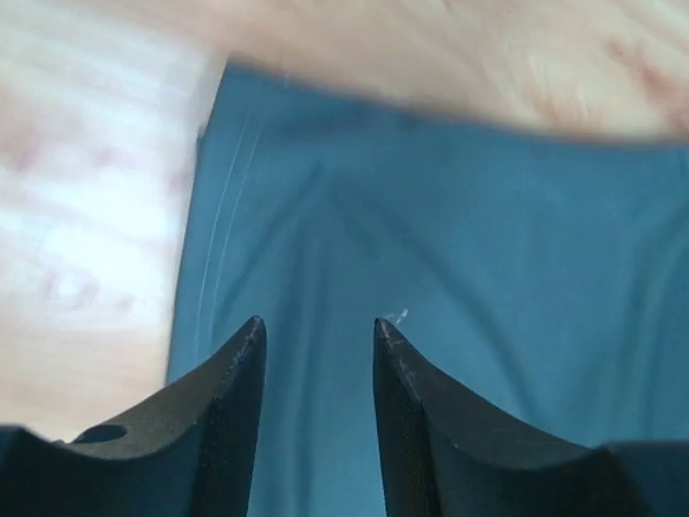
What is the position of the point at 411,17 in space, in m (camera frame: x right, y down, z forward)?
(0.028, -0.100, 0.226)

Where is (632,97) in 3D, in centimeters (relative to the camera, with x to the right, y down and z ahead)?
(13.6, -7.6, 26.0)

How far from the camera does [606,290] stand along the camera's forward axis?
0.978 ft

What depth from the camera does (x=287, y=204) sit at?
24.5cm

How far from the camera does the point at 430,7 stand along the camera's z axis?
22.6 centimetres

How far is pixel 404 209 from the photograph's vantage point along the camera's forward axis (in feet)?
0.840

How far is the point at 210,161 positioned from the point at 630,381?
0.275 metres

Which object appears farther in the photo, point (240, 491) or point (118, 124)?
point (118, 124)

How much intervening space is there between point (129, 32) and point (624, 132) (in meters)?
0.229

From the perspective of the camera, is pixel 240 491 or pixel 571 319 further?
pixel 571 319

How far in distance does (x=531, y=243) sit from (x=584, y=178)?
0.131 feet

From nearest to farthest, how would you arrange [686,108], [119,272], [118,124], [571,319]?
1. [118,124]
2. [119,272]
3. [686,108]
4. [571,319]

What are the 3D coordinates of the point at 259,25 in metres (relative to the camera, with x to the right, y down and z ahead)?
(-0.034, -0.093, 0.215)

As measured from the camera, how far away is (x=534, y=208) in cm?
27.0

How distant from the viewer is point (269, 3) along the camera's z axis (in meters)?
0.212

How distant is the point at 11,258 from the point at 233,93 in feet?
0.396

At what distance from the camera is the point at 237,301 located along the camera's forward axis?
0.847ft

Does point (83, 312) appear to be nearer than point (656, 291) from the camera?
Yes

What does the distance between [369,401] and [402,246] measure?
9.1 centimetres

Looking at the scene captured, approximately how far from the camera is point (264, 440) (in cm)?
29.0

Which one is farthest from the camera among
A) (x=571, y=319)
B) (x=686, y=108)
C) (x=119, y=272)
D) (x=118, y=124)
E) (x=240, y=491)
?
(x=571, y=319)

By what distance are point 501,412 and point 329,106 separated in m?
0.173

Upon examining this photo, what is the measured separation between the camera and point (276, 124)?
0.756ft
